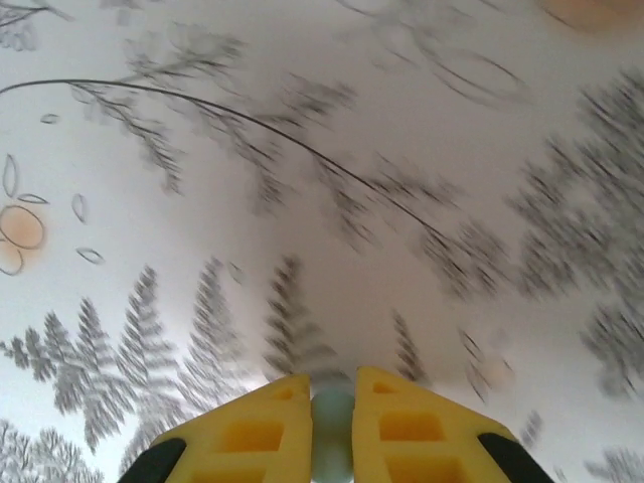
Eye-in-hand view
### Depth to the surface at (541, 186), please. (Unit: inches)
Approx. 3.4in.

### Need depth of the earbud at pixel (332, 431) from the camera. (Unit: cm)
Approx. 8.6cm.

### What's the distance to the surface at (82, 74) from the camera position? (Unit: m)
Approx. 0.091m.

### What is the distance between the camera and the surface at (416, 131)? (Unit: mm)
Approx. 86mm.

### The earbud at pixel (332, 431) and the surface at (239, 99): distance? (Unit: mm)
Approx. 77mm.

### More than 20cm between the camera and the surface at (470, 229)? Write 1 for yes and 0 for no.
0

